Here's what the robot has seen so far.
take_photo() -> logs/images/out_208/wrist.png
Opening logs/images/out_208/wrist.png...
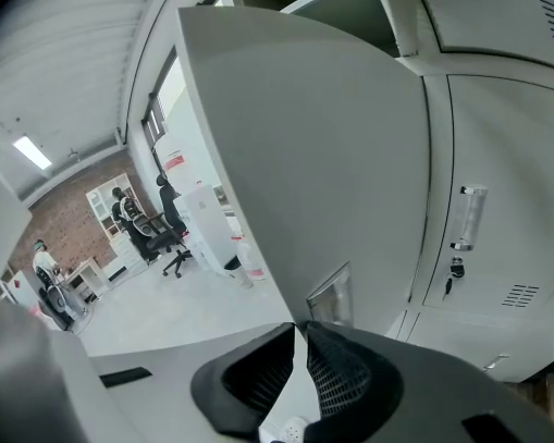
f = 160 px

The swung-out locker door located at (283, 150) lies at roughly 3.4 inches from the camera.
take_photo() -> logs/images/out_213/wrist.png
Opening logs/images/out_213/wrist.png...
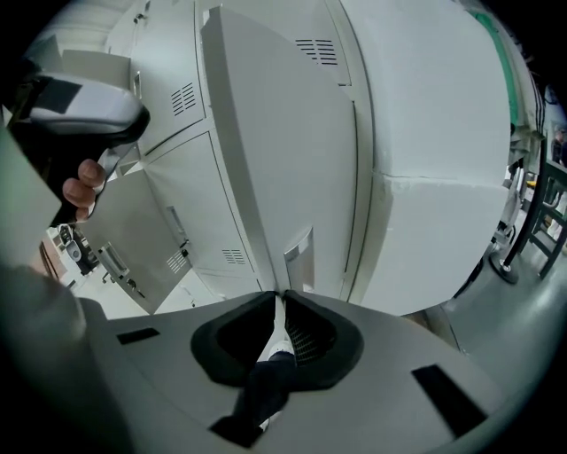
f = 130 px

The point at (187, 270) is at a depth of 18.0 inches.
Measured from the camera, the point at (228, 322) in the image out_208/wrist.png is 41.4 inches away.
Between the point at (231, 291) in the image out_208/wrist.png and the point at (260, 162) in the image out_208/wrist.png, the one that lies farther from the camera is the point at (231, 291) in the image out_208/wrist.png.
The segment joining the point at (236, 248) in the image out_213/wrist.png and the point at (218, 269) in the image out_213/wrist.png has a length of 6.0 inches.
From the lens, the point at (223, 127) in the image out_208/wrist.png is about 2.8 inches away.
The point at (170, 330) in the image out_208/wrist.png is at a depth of 44.6 inches.
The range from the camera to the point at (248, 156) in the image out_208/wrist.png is 3.1 inches.
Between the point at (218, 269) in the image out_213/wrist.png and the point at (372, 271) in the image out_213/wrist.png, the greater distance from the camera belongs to the point at (218, 269) in the image out_213/wrist.png.
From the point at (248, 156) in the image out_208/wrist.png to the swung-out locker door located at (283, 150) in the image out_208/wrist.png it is 0.8 inches.
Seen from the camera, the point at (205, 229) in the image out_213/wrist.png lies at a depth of 14.3 inches.
